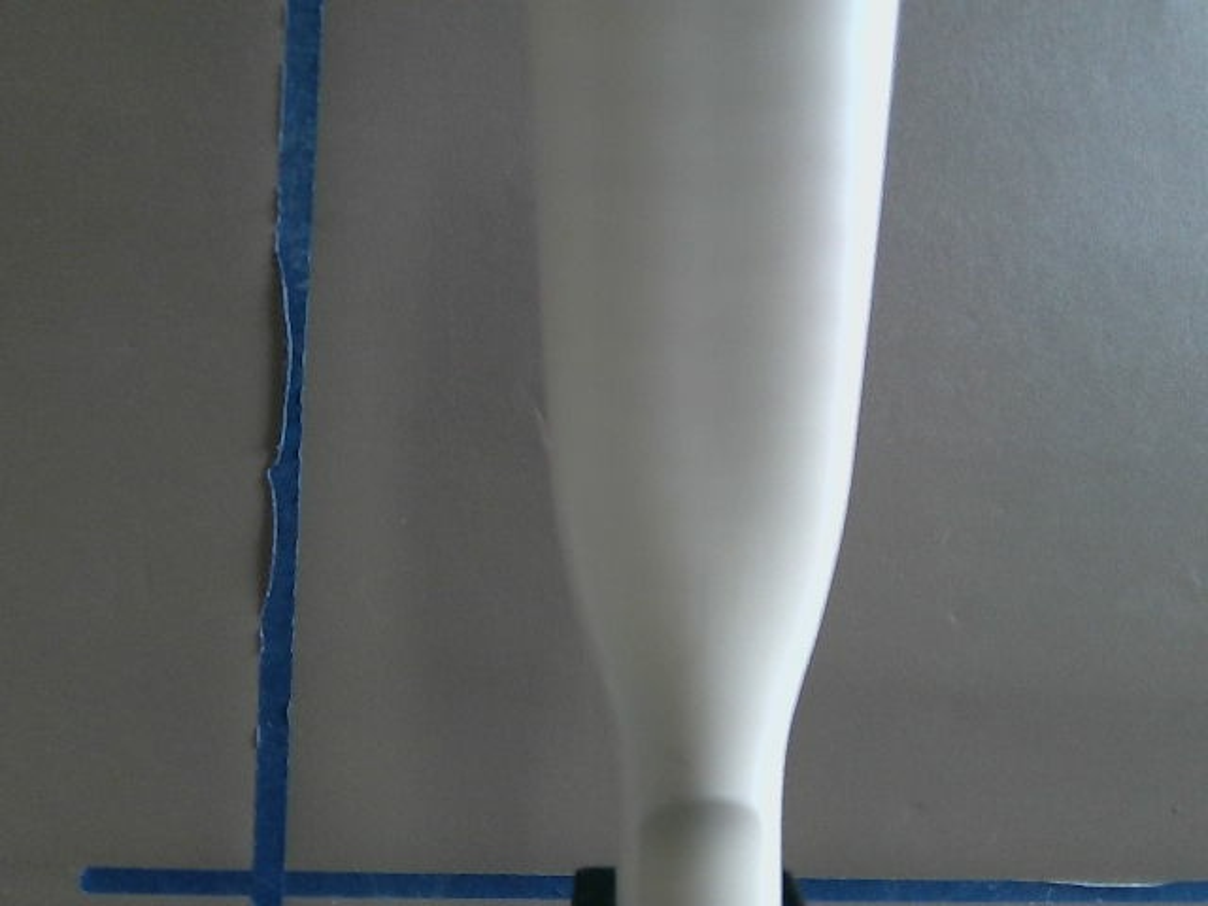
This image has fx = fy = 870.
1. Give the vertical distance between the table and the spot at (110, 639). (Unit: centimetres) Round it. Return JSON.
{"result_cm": 0}
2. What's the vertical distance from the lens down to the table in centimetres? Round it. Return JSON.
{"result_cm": 27}
